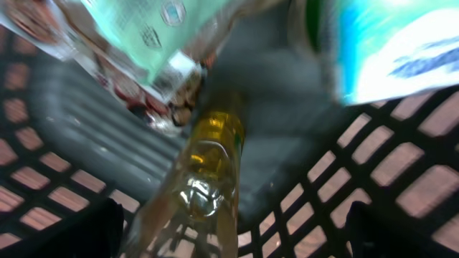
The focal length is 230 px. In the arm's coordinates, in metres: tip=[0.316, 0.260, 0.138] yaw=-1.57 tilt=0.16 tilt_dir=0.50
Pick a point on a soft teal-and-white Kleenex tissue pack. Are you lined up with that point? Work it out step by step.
Soft teal-and-white Kleenex tissue pack: at (389, 39)
Spot straight below the gripper: (238, 131)
Offset right in the picture ≈ 0.050 m
Offset up in the picture ≈ 0.066 m
Picture right, in the arm's axes = (cos(yaw), sin(yaw)) = (cos(-1.57), sin(-1.57)) = (0.001, -1.000)
Picture up, in the arm's axes = (-sin(yaw), cos(yaw)) = (1.000, 0.001)
Move = offset right · picture right + offset up · picture up = 0.050 · (0.001, -1.000) + 0.066 · (1.000, 0.001) = (0.066, -0.050) m
New position = tip + move = (0.316, 0.260) + (0.066, -0.050) = (0.382, 0.210) m
Distance to move = √(0.066² + (-0.050)²) = 0.083 m
Lined up (within 0.02 m)? 0.083 ≥ 0.02, so no
